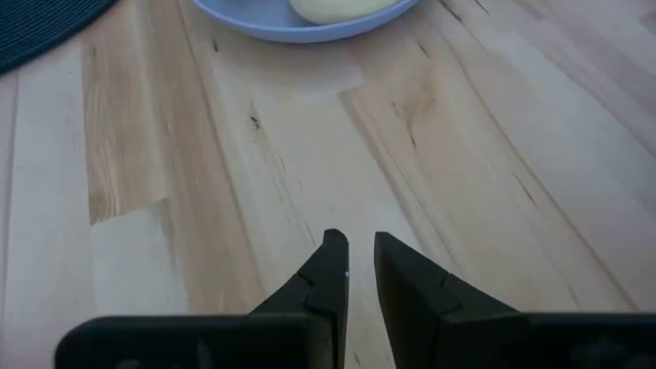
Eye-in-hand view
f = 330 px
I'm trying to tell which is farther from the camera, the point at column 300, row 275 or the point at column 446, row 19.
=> the point at column 446, row 19
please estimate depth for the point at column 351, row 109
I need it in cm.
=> 19.7 centimetres
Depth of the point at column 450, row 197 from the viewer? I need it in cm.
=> 16.7 centimetres
